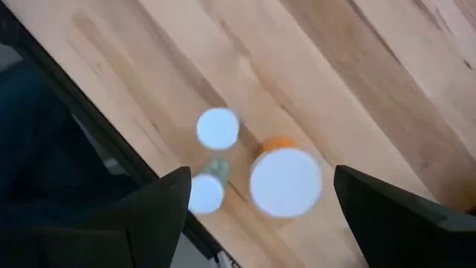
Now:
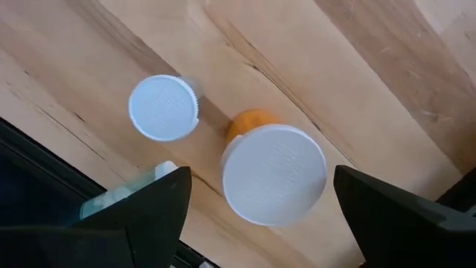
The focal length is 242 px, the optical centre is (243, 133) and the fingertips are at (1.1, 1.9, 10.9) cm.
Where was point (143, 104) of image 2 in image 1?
[206, 126]
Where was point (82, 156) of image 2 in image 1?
[150, 153]
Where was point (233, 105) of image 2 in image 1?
[263, 132]
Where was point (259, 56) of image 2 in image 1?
[286, 100]
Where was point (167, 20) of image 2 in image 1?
[226, 70]
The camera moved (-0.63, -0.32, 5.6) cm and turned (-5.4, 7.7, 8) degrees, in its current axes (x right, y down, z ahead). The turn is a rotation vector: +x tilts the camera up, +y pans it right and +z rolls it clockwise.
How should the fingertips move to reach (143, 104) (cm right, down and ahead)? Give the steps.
Same point in image 1: (206, 126)
Lens distortion: small
Corrected for the turn = (206, 126) rotated by (5.4, -7.7, -8) degrees = (169, 110)
Parallax in x = 169 - 143 = 26 px
Pixels from centre = 169 - 243 = -74 px
Depth = (focal length * move right - pixels from centre * move ahead) / parallax = (242 * (-0.63) - (-74) * 5.6) / 26 = (-152.46 - (-414.4)) / 26 = 261.94 / 26 = 10.1 cm
Right of the camera = (x - centre x) * depth / focal length = (143 - 243) * 10.1 / 242 = -4.2 cm
Down from the camera = (y - centre y) * depth / focal length = (104 - 133) * 10.1 / 242 = -1.2 cm
From the fingertips = (right, down, depth) - fingertips = (-4.2, -1.2, 10.1) - (1.1, 1.9, 10.9) = (-5.3, -3.1, -0.8) cm
Between the fingers? no
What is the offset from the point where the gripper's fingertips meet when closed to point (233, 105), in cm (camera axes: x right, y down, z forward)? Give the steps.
Same point in image 1: (263, 132)
Lens distortion: small
Corrected for the turn = (263, 132) rotated by (5.4, -7.7, -8) degrees = (229, 109)
Parallax in x = 229 - 233 = -4 px, too small to triangulate
Estimated depth ~ 15.6 cm
Right of the camera = (x - centre x) * depth / focal length = (233 - 243) * 15.6 / 242 = -0.6 cm
Down from the camera = (y - centre y) * depth / focal length = (105 - 133) * 15.6 / 242 = -1.8 cm
From the fingertips = (right, down, depth) - fingertips = (-0.6, -1.8, 15.6) - (1.1, 1.9, 10.9) = (-1.7, -3.7, 4.7) cm
Between the fingers? no
